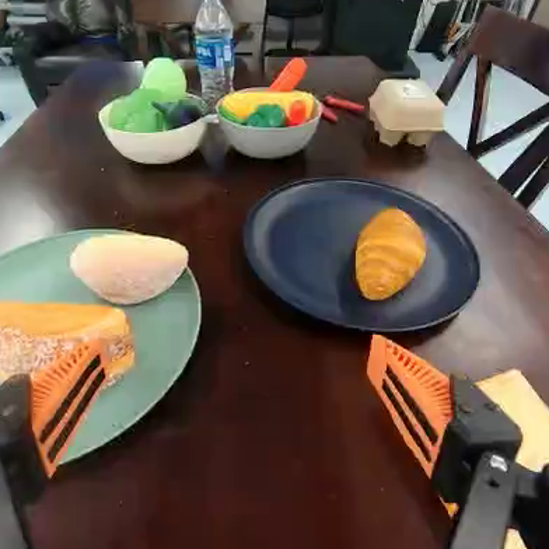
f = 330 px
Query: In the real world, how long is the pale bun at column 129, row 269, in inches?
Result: roughly 4.3 in
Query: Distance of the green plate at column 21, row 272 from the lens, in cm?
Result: roughly 35.8 cm
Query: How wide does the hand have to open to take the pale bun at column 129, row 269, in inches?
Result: roughly 2.7 in
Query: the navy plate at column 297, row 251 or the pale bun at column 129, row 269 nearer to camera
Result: the pale bun
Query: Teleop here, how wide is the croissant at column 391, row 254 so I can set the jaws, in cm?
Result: roughly 6.8 cm
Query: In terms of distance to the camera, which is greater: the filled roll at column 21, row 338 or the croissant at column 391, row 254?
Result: the croissant
